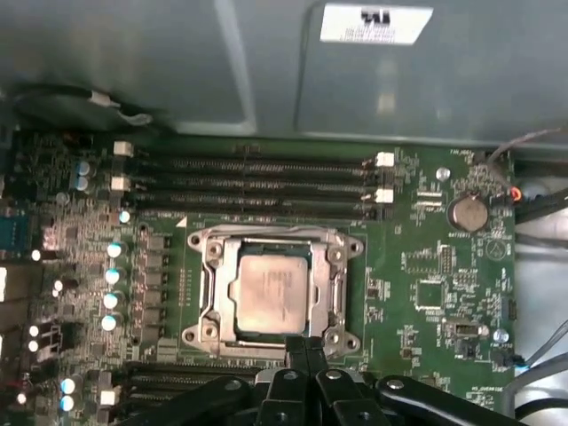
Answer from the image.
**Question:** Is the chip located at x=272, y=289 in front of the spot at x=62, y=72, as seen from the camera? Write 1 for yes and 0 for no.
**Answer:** 0

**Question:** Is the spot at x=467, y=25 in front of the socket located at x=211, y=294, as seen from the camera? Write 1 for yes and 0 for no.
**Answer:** 1

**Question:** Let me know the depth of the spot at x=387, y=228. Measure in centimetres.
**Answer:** 20.9

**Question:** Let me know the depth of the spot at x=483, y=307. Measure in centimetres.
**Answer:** 20.6

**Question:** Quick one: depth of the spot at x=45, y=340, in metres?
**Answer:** 0.197

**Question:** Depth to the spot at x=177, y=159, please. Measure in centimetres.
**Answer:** 21.0

